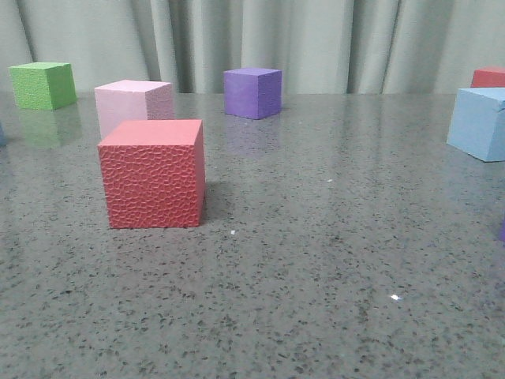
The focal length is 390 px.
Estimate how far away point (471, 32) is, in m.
0.700
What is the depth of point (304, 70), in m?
0.703
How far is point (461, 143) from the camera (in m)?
0.406
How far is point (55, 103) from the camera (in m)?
0.573
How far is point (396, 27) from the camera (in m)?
0.662
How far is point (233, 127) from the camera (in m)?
0.558
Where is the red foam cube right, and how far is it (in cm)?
(480, 78), 54.5 cm
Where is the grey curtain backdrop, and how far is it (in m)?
(317, 46), 0.676 m
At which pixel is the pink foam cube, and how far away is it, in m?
(128, 100), 0.410 m
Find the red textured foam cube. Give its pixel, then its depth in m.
(154, 170), 0.250 m
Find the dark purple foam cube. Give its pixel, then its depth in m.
(255, 94), 0.518 m
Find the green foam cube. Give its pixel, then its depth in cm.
(36, 86), 56.1 cm
